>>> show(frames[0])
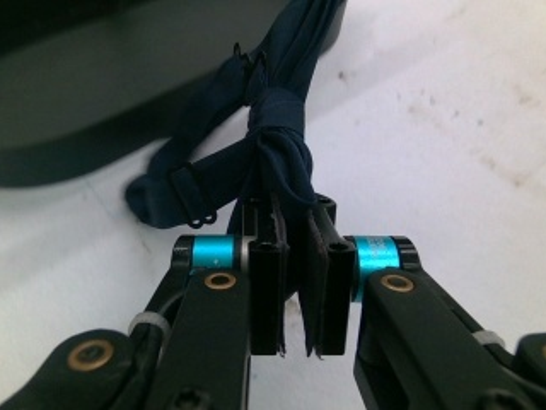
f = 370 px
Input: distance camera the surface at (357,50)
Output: 27.1 cm
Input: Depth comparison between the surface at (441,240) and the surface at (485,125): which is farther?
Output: the surface at (485,125)
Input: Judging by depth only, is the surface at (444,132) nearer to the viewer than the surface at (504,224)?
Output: no
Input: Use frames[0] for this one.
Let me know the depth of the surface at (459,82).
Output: 25.6 cm
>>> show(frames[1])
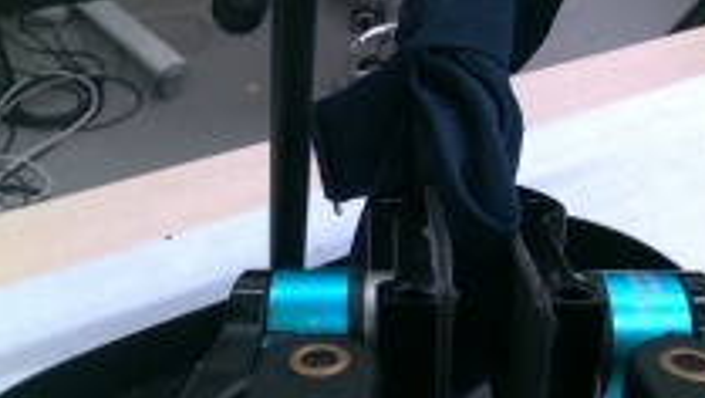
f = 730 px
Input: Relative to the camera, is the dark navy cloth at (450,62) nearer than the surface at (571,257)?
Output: yes
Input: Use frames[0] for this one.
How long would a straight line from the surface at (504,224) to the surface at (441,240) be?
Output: 3.6 cm
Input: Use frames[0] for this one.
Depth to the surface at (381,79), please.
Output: 25.3 cm
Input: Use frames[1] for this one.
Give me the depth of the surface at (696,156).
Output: 39.5 cm
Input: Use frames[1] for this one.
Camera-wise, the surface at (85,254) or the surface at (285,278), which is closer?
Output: the surface at (285,278)
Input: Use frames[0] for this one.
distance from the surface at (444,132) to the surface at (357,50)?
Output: 9.1 cm
